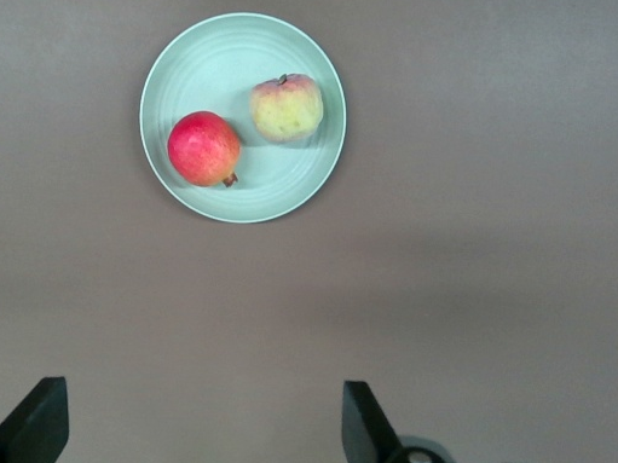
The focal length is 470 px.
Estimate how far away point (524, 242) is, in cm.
55.3
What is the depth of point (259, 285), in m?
0.57
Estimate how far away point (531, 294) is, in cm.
56.5
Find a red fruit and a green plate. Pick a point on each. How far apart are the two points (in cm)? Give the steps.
Red fruit: pixel (203, 145), depth ≈ 47.4 cm
Green plate: pixel (208, 68), depth ≈ 52.1 cm
Gap across the image ≈ 9.4 cm
Depth gap = 52.1 - 47.4 = 4.7 cm
Straight-line distance = sqrt(gap across the image^2 + depth gap^2) = sqrt(9.4^2 + 4.7^2) = 10.5 cm
